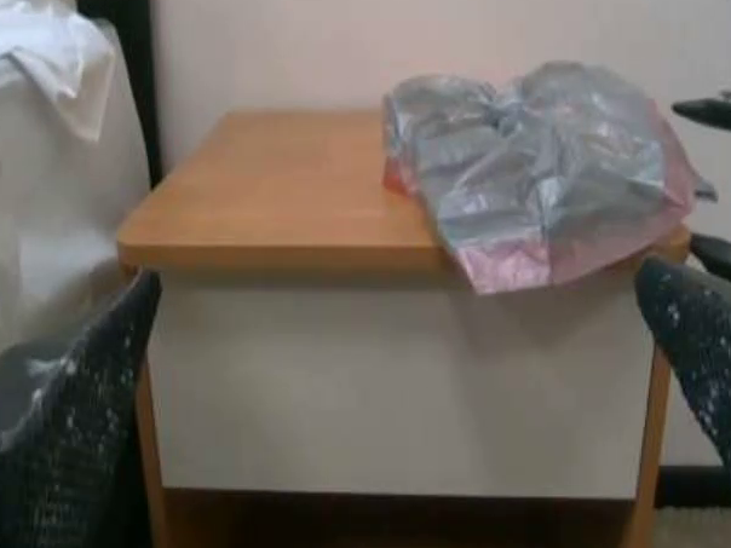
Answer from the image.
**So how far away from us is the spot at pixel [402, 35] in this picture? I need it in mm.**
Approximately 688 mm.

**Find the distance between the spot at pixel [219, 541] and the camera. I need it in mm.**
Approximately 630 mm.

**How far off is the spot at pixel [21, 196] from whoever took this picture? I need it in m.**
Approximately 0.424 m.

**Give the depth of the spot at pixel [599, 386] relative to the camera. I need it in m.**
Approximately 0.439 m.

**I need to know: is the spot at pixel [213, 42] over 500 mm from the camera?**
Yes.

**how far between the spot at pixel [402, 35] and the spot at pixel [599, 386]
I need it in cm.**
Approximately 38.9 cm.

